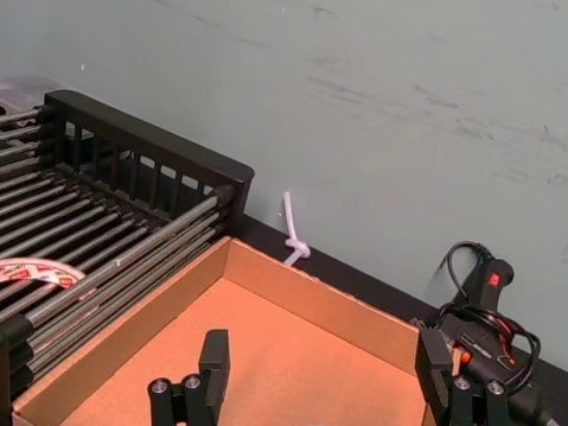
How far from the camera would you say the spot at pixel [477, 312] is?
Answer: It's about 359 mm away.
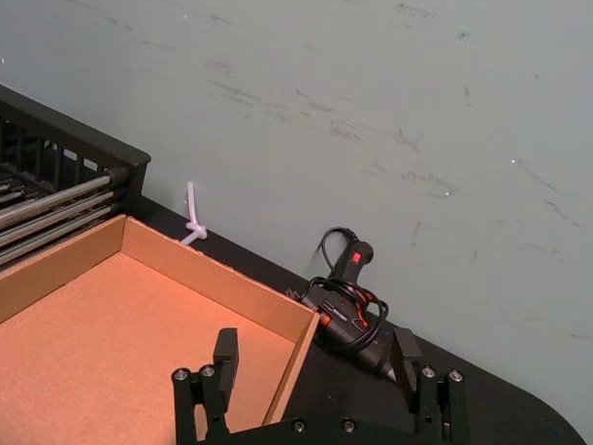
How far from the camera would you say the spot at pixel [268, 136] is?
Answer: It's about 402 mm away.
